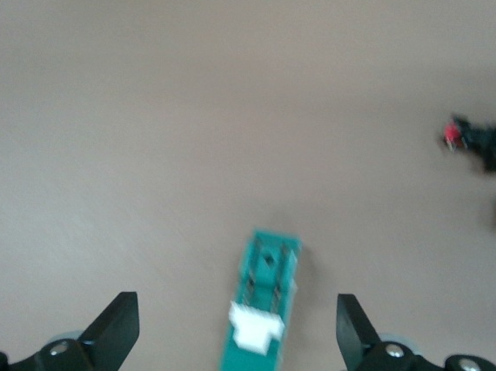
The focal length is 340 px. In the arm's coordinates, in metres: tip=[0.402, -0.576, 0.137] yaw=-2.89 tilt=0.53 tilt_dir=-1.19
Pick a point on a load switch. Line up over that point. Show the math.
Load switch: at (264, 294)
Spot straight below the gripper: (255, 322)
Offset right in the image ≈ 0.007 m
Offset up in the image ≈ 0.021 m
Image right, in the arm's axes = (cos(yaw), sin(yaw)) = (cos(-2.89), sin(-2.89)) = (-0.969, -0.249)
Image up, in the arm's axes = (-sin(yaw), cos(yaw)) = (0.249, -0.969)
Move = offset right × image right + offset up × image up = 0.007 × (-0.969, -0.249) + 0.021 × (0.249, -0.969) = (-0.002, -0.022) m
New position = tip + move = (0.402, -0.576) + (-0.002, -0.022) = (0.400, -0.598) m
Distance to move = √((-0.002)² + (-0.022)²) = 0.022 m
Lined up before moving (within 0.02 m)? 0.022 ≥ 0.02, so no
